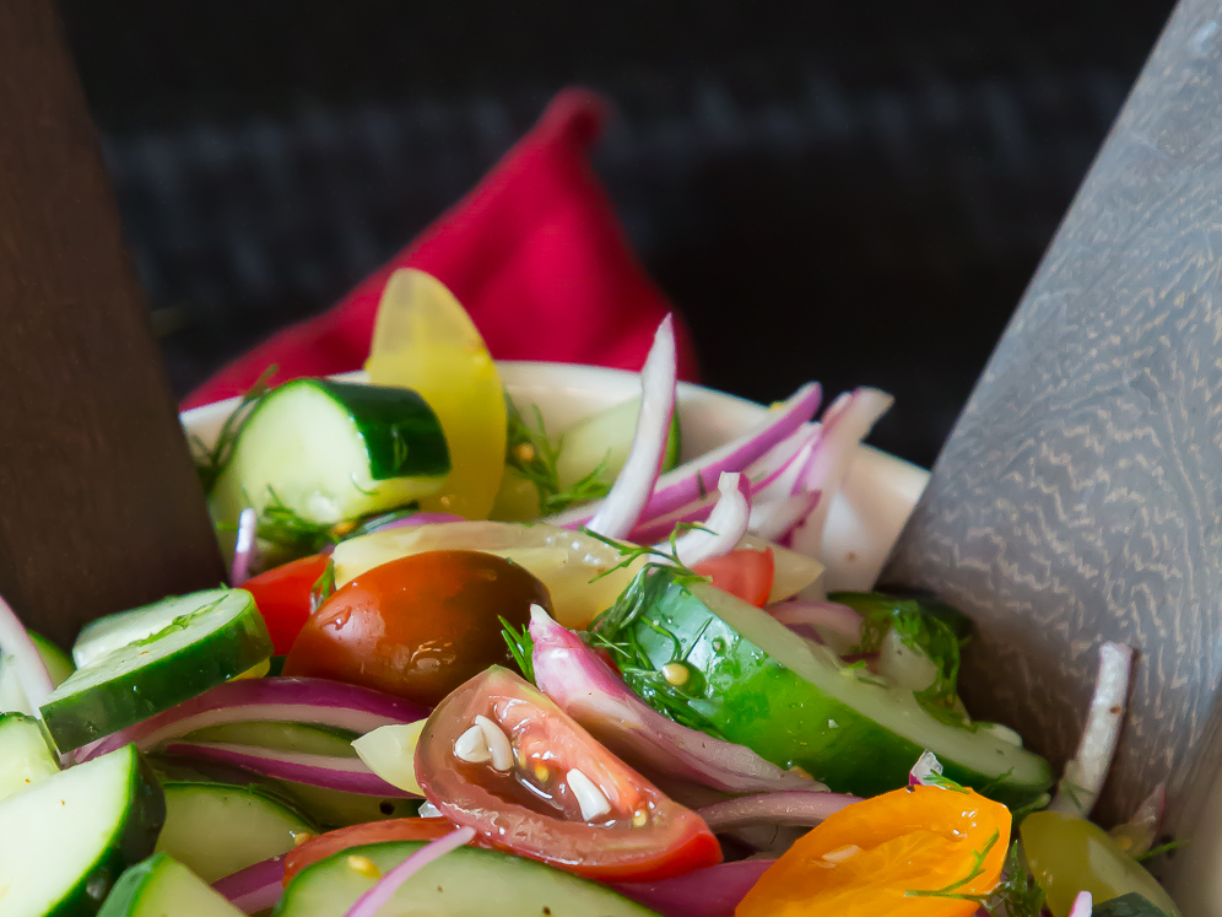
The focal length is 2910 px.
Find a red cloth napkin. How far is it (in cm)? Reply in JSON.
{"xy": [507, 269], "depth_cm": 48.2}
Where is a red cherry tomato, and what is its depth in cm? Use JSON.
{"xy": [551, 787], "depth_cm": 31.5}
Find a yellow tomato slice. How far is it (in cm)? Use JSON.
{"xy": [875, 880], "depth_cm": 30.9}
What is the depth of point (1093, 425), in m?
0.362
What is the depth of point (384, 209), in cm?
52.6
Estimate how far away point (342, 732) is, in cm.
33.5
